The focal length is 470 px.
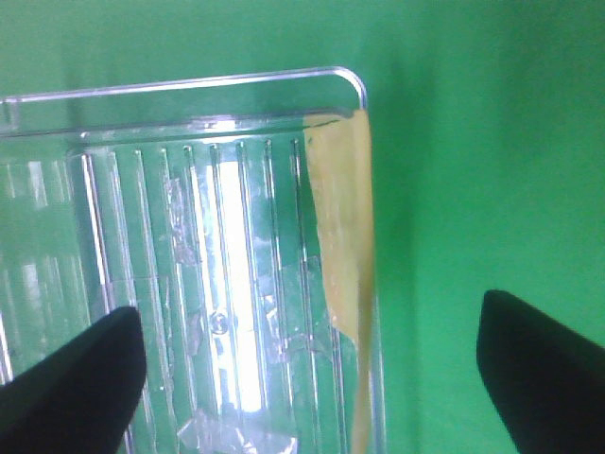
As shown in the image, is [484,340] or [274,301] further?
[274,301]

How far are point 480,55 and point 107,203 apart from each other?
0.161 metres

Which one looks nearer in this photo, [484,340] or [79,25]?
[484,340]

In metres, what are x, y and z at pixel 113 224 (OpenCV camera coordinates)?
(-0.081, 0.007, 0.204)

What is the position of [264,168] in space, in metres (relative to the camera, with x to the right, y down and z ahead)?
(-0.016, -0.017, 0.192)

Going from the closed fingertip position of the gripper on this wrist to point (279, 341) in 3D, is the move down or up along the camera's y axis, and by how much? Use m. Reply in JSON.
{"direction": "down", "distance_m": 0.026}

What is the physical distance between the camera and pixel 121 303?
0.691ft

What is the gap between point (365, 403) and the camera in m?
0.205

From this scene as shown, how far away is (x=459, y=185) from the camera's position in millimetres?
185

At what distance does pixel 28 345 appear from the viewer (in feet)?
0.723

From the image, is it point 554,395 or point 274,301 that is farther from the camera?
point 274,301

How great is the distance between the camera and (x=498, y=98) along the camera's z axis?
177 mm

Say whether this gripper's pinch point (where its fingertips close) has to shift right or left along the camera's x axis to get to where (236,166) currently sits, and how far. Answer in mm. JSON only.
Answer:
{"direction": "left", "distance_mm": 27}

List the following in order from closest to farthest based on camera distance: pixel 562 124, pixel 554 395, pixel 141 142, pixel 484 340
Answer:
pixel 554 395
pixel 484 340
pixel 562 124
pixel 141 142

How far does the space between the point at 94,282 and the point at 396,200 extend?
0.446 ft

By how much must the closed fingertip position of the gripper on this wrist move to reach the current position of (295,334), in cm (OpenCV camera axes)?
(-0.3, 2.2, 8.3)

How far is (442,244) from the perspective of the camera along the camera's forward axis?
0.190 metres

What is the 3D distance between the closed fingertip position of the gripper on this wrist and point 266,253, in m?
0.081

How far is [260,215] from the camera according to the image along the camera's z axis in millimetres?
196

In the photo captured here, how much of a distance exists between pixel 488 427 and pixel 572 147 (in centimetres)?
12.0

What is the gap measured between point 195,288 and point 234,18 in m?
0.112

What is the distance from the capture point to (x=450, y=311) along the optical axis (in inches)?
7.65

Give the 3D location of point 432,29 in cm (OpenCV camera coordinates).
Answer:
(4.8, -6.6, 17.6)

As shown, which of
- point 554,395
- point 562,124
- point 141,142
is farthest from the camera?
point 141,142

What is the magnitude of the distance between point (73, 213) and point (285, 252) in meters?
0.094

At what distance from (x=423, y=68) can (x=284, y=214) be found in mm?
78

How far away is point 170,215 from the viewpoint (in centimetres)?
20.0
